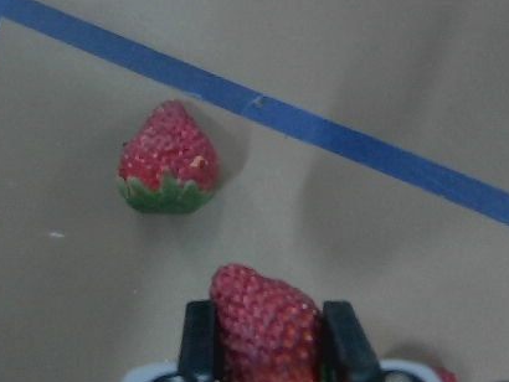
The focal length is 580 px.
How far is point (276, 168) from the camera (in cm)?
19.6
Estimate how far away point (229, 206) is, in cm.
20.1
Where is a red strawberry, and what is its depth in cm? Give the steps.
Position in the image: (261, 333)
Edges: (219, 340), (319, 340)
Apparent size = 319 - 219 = 100 px
True size ≈ 2.4 cm
Distance from the camera = focal length * true size / apparent size = 580 * 2.4 / 100 = 13.9 cm
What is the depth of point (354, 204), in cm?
19.4
